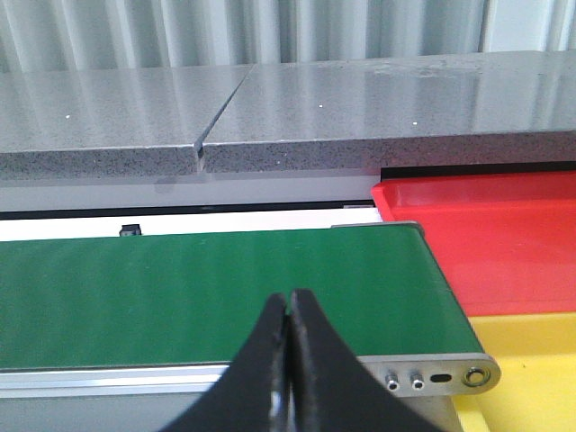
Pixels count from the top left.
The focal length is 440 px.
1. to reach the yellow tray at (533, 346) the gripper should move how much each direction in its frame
Looks like 18.0 centimeters right, 14.5 centimeters down and 17.9 centimeters forward.
